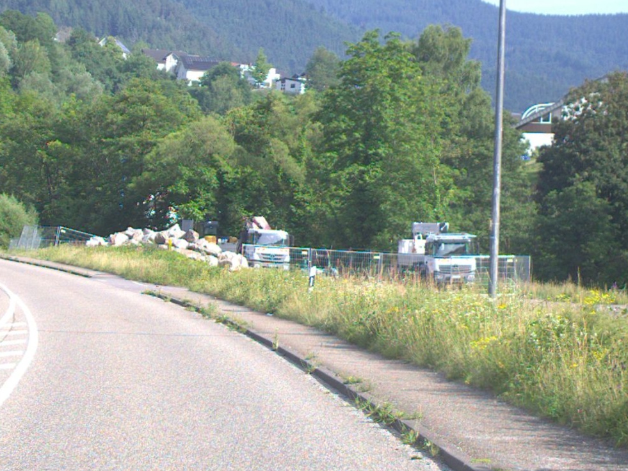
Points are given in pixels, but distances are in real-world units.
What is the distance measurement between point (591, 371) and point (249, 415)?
345 cm

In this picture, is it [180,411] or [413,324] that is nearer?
[180,411]

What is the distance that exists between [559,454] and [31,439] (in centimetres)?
443

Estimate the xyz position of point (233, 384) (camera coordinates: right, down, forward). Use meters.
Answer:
(-0.92, 1.70, 25.17)

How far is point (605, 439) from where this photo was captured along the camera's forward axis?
57.1ft

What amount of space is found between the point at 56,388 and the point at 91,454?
7842 millimetres

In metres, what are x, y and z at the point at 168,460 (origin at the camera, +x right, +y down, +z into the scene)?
(-1.07, 1.65, 16.09)

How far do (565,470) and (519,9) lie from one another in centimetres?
2159

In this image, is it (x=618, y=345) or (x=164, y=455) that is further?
(x=618, y=345)

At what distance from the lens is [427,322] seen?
30.2m

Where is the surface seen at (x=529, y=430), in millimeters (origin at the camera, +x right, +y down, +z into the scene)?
(1769, 1590, 18077)

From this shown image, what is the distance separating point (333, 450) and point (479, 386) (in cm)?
641

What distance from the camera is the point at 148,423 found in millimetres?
19509

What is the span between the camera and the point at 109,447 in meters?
17.0

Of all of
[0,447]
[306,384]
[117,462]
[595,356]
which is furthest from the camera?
[306,384]

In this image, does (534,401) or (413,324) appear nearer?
(534,401)

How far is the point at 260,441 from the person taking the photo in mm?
17762

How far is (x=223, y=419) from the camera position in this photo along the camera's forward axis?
20034mm

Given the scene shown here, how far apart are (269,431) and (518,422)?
7.02 feet

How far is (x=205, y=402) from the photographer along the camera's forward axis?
2224 centimetres

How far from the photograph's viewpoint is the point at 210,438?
18.0 meters

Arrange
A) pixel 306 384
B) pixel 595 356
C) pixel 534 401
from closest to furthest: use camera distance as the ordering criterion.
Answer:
pixel 595 356, pixel 534 401, pixel 306 384

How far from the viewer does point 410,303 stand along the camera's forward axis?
33106 mm
